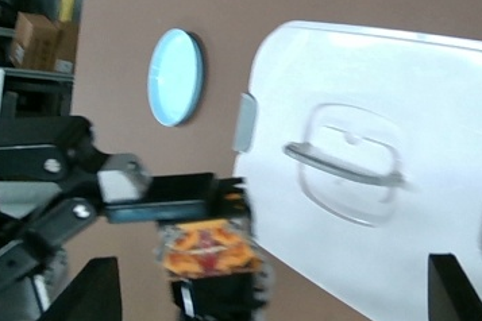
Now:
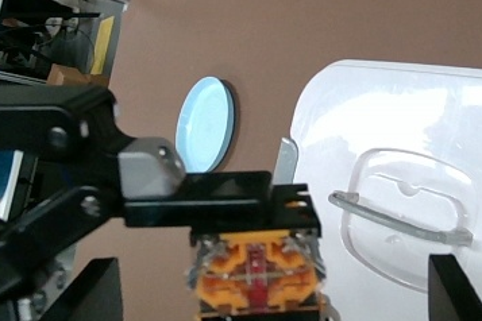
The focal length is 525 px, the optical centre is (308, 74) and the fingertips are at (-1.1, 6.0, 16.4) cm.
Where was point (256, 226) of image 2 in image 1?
[203, 217]
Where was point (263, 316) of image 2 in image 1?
[214, 278]
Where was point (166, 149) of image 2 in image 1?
[135, 163]
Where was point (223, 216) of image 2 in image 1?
[179, 211]
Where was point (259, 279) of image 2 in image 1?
[209, 253]
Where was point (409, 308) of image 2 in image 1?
[353, 238]
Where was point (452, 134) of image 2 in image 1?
[388, 90]
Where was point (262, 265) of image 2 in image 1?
[210, 242]
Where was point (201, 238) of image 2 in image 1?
[164, 227]
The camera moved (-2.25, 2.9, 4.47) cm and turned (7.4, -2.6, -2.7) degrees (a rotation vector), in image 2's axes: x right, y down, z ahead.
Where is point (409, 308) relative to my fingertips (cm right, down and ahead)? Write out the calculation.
In image 1: (353, 238)
Lens distortion: small
Without the rotation = (353, 238) rotated by (-7.4, 2.6, 2.7) degrees = (370, 320)
Disparity in x = 370 − 409 = -39 px
Pixels from centre = 370 − 308 = 62 px
Depth = (focal length × move right − pixels from centre × move ahead) ÷ disparity = (525 × (-2.25) − 62 × 4.47) ÷ (-39) = (-1181.25 − 277.14) ÷ (-39) = -1458.39 ÷ (-39) = 37.4 cm
Right of the camera ≈ 7.3 cm
Down from the camera ≈ 16.8 cm
From the fingertips = (right, down, depth) − fingertips = (7.3, 16.8, 37.4) − (-1.1, 6.0, 16.4) = (8.4, 10.8, 21.0) cm
Is that point where the fingertips would close? no
